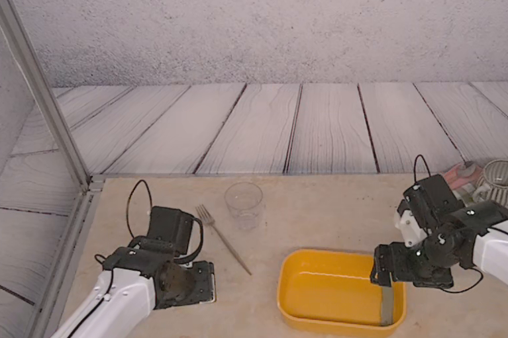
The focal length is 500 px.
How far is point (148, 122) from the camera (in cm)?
115.2
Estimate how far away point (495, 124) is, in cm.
116.6
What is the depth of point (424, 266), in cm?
75.3
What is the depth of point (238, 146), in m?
1.206
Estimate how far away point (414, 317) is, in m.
0.982
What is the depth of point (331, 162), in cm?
124.6
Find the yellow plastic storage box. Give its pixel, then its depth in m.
(324, 293), 1.024 m
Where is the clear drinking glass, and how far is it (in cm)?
(245, 210), 114.6 cm
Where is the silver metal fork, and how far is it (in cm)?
(204, 215), 115.2 cm
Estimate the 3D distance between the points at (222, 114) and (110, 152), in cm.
30.6
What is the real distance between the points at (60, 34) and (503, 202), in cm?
99.5
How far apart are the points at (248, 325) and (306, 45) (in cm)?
57.5
